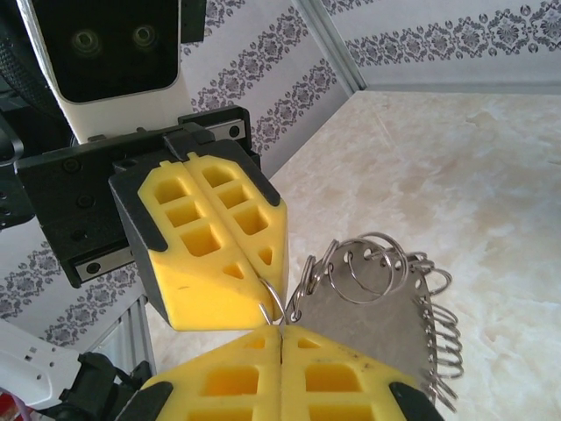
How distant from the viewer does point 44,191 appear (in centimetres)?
12.5

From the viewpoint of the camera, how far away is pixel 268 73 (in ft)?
2.549

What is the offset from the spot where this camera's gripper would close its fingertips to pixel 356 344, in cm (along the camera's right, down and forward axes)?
(3.0, 1.8, 4.8)

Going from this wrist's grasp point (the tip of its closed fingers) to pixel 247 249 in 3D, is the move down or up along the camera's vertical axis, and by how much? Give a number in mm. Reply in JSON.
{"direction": "up", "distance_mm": 24}

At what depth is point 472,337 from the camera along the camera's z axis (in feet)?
1.080

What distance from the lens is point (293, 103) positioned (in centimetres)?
82.5

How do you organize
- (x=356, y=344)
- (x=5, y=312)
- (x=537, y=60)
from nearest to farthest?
(x=356, y=344) < (x=537, y=60) < (x=5, y=312)

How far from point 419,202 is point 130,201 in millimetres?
441

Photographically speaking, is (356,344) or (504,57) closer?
(356,344)

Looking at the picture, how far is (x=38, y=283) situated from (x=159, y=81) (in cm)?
75.4

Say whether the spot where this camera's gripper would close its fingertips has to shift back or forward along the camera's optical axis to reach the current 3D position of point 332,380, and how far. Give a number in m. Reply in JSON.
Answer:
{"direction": "back", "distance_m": 0.021}

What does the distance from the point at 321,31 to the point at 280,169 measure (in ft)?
1.080

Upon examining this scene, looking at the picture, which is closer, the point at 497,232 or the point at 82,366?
the point at 497,232

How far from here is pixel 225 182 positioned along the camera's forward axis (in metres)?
0.135

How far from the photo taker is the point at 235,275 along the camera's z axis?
0.107 metres

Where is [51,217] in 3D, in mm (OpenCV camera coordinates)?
(-88, 1, 130)

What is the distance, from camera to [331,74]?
33.20 inches

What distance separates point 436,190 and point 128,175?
446 millimetres

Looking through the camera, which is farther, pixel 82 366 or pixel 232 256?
pixel 82 366

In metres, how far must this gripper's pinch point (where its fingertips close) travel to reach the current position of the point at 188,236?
0.044

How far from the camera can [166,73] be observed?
135mm

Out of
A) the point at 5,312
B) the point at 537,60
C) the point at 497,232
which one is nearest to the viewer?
the point at 497,232

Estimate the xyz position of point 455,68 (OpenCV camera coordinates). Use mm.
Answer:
(312, -259, 609)

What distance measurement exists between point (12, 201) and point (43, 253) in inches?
23.22

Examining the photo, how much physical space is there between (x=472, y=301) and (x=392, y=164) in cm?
27.9

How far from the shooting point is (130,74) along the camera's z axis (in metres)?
0.127

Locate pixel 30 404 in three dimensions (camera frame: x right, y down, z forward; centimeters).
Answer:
(-30.6, 23.3, 41.7)
